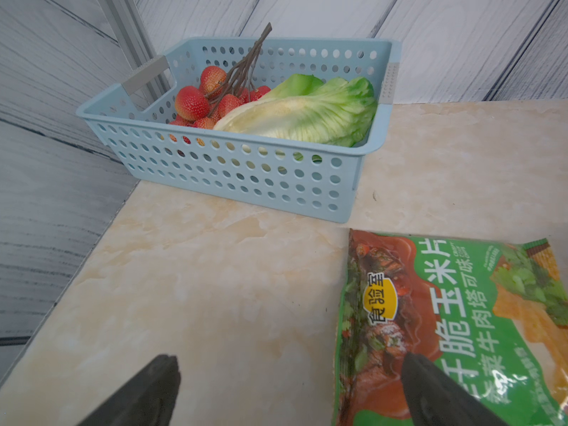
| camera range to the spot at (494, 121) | 12.8 inches. |
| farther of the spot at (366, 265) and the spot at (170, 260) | The spot at (170, 260). |
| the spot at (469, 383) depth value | 4.6 inches. |
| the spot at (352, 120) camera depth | 8.9 inches. |
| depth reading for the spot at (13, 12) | 9.2 inches. |
